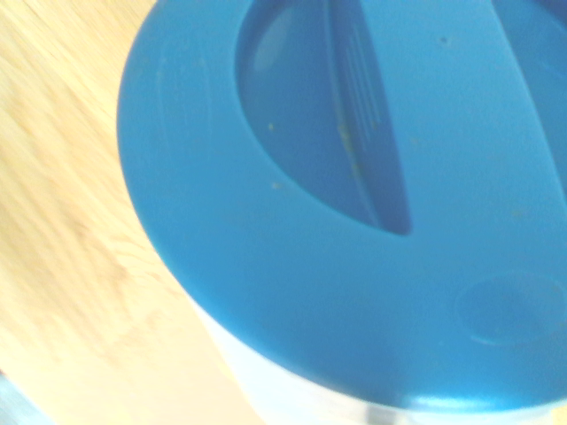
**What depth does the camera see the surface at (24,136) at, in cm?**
35.3

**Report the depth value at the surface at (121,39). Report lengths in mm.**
360

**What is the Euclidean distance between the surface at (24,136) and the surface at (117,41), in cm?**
8.7

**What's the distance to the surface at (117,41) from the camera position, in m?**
0.360

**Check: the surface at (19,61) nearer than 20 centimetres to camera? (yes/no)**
No.

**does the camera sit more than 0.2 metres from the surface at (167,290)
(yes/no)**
Yes.

